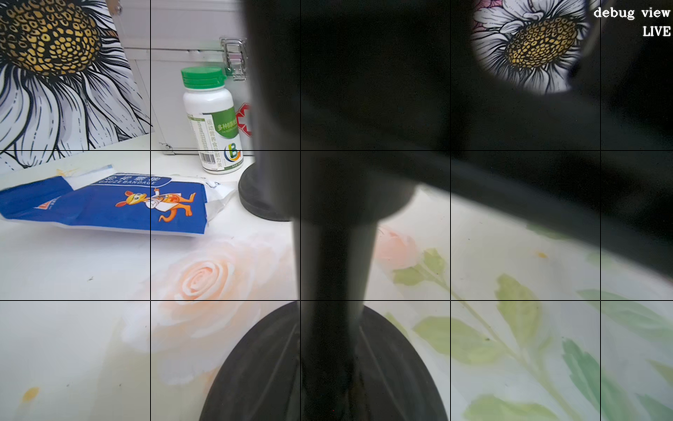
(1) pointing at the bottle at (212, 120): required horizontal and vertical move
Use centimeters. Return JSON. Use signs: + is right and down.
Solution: {"right_cm": -12.9, "down_cm": -4.7}
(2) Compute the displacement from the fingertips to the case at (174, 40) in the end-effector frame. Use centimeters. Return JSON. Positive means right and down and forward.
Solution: {"right_cm": -17.1, "down_cm": -12.1, "forward_cm": 24.6}
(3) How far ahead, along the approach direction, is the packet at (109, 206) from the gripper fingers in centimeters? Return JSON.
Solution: {"estimate_cm": 10.7}
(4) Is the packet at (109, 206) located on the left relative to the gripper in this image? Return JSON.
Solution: {"estimate": true}
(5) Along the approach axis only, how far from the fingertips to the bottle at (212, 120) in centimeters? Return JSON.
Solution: {"estimate_cm": 21.1}
